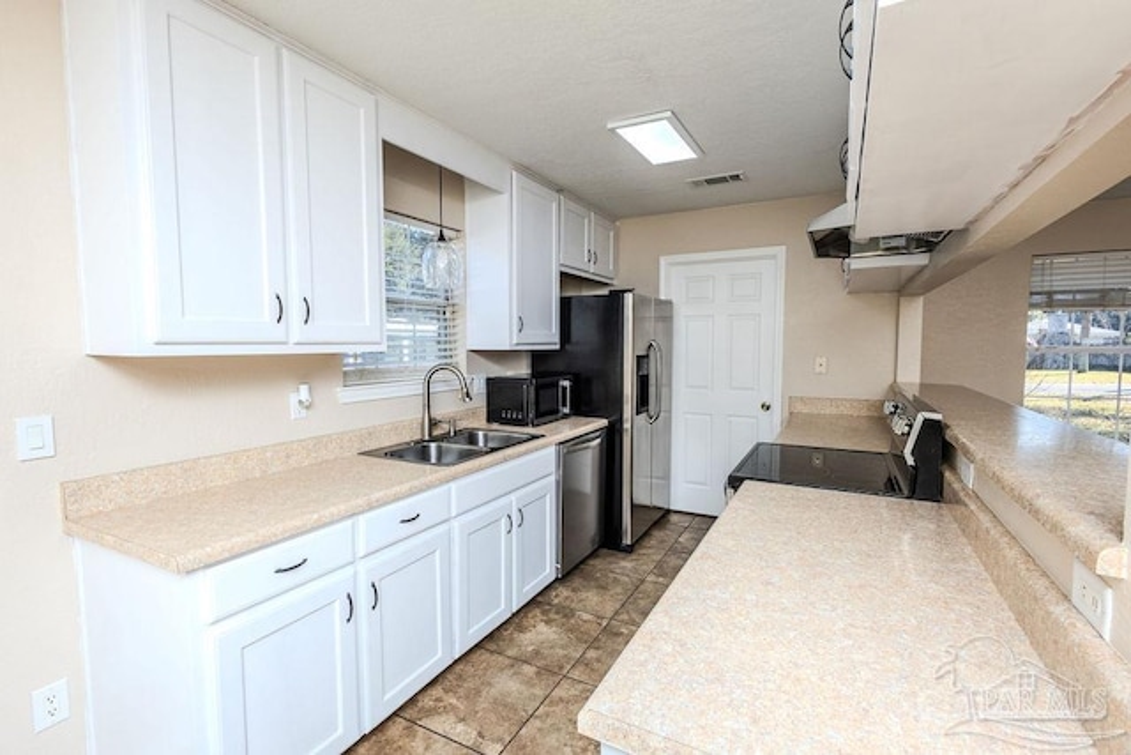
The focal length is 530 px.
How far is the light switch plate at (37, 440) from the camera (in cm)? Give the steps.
Edges: (35, 415), (35, 460)
Real size ≈ 12.2 cm
Size in the image = 460 - 415 = 45 px
Depth = focal length · real size / size in the image = 530 · 12.2 / 45 = 143.7 cm
